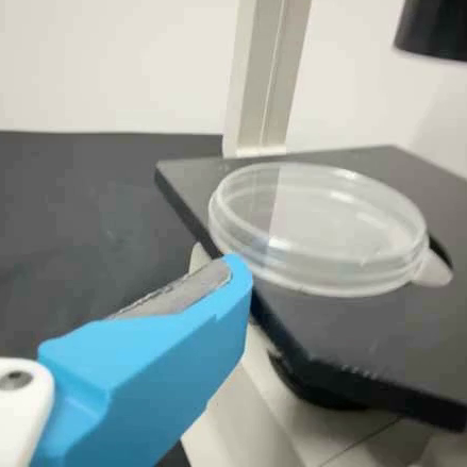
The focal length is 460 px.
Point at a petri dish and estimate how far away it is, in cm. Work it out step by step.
Pixel: (319, 230)
Opposite edges: (209, 207), (427, 251)
Span in the image = √((427 - 209)² + (251 - 207)²) = 222 px
True span ≈ 9.7 cm
Depth = focal length × true span / span in the image = 460 × 9.7 / 222 = 20.1 cm
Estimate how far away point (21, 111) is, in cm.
96.5
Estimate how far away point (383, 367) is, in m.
0.148
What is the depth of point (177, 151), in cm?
92.5
